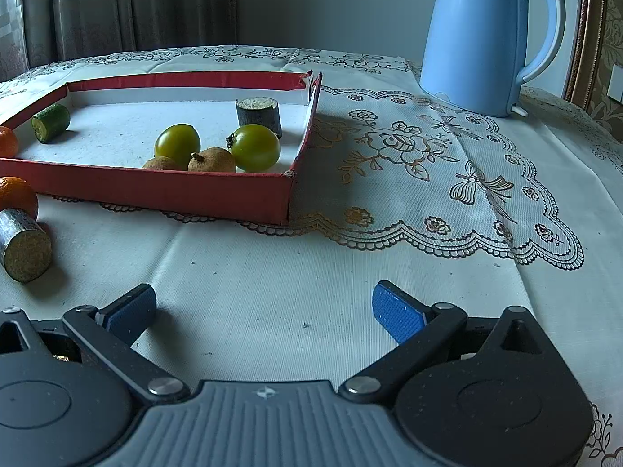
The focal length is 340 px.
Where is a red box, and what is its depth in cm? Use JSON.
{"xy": [236, 196], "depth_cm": 18.3}
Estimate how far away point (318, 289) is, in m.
0.16
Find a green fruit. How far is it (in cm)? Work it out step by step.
Position in the image: (254, 145)
Edge pixels: (234, 158), (276, 136)
Apparent size = sqrt((276 - 234)^2 + (158 - 136)^2) = 47 px
True size ≈ 3.1 cm
Distance from the camera = focal length * true size / apparent size = 340 * 3.1 / 47 = 22.4 cm
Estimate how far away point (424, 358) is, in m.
0.06
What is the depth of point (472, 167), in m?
0.24
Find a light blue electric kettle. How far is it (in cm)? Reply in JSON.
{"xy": [476, 68], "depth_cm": 33.6}
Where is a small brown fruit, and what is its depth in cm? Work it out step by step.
Position in the image: (214, 159)
Edge pixels: (191, 159), (234, 160)
Apparent size = sqrt((234 - 191)^2 + (160 - 159)^2) = 43 px
True size ≈ 2.7 cm
Distance from the camera = focal length * true size / apparent size = 340 * 2.7 / 43 = 21.3 cm
